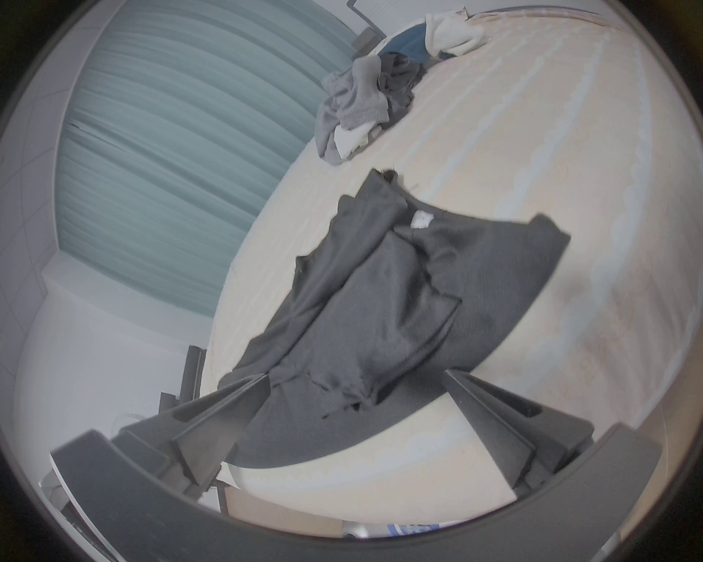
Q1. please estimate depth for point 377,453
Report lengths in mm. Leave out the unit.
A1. 104

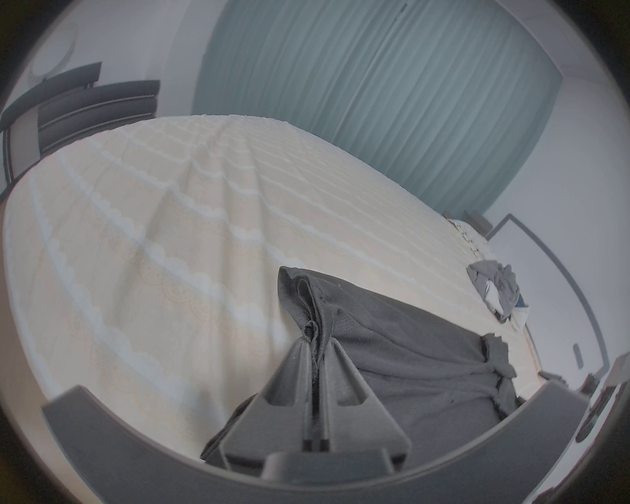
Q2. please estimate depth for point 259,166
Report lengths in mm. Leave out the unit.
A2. 311

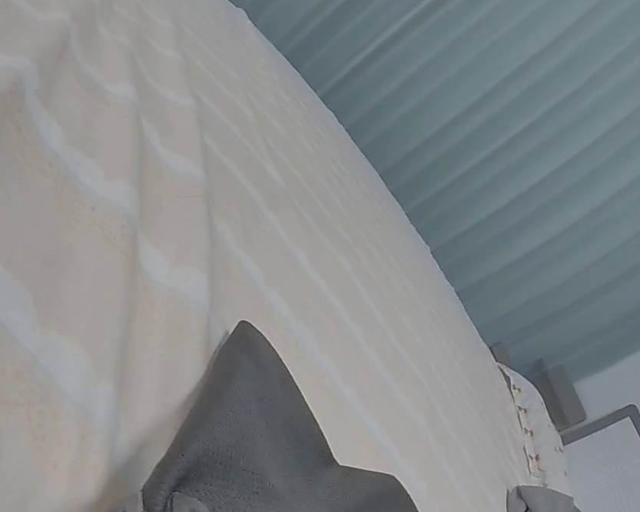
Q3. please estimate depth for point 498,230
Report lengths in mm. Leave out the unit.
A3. 1641

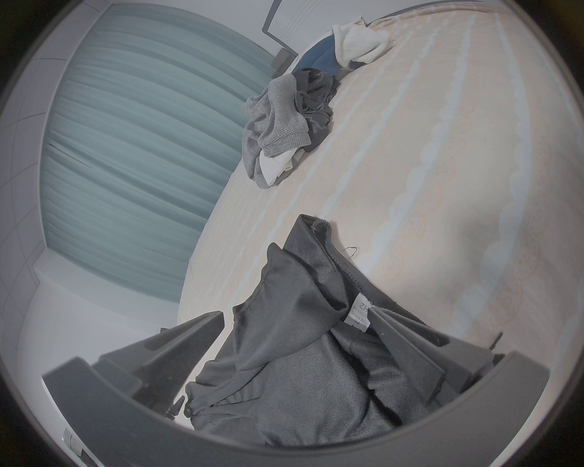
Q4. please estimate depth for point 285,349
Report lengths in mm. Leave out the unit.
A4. 122

